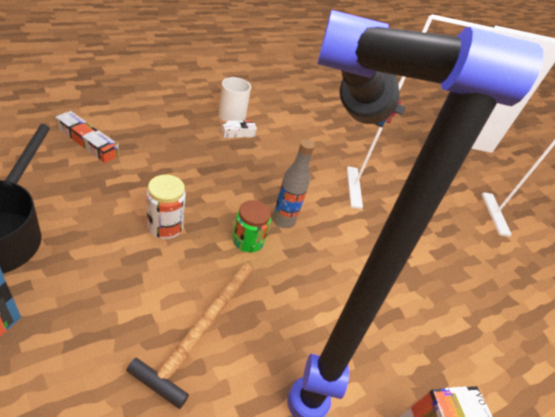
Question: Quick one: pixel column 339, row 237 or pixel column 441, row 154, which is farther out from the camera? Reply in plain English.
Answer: As for pixel column 441, row 154 and pixel column 339, row 237, the farther away is pixel column 339, row 237.

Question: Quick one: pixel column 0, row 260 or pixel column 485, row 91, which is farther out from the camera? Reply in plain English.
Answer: As for pixel column 485, row 91 and pixel column 0, row 260, the farther away is pixel column 0, row 260.

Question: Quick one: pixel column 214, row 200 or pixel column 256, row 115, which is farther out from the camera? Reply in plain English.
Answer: As for pixel column 256, row 115 and pixel column 214, row 200, the farther away is pixel column 256, row 115.

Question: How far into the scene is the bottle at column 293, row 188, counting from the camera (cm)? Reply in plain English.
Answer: The z-distance from the camera to the bottle at column 293, row 188 is 92.7 cm.

